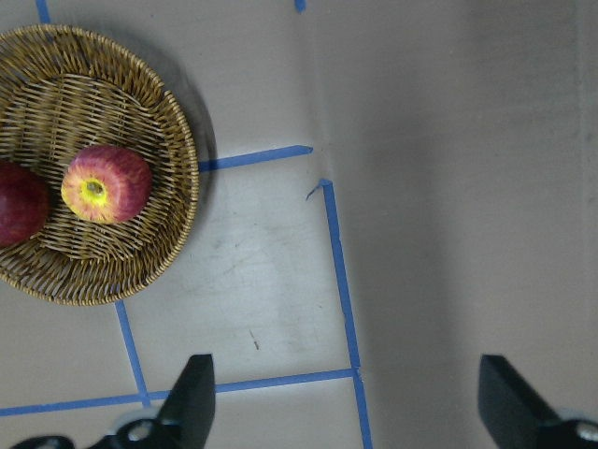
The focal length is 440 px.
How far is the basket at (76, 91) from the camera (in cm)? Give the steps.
Real span: about 23.9 cm
Opposite edges: (99, 35), (99, 303)
Apparent span = 303 - 35 = 268 px
Distance = focal length * real span / apparent span = 440 * 23.9 / 268 = 39.2 cm
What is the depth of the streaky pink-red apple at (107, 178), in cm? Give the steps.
Real span: about 6.5 cm
Opposite edges: (98, 222), (115, 146)
Apparent span = sqrt((115 - 98)^2 + (222 - 146)^2) = 78 px
Distance = focal length * real span / apparent span = 440 * 6.5 / 78 = 36.7 cm
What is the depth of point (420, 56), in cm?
38.7
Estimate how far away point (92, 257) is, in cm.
43.9
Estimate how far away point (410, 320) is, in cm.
44.4
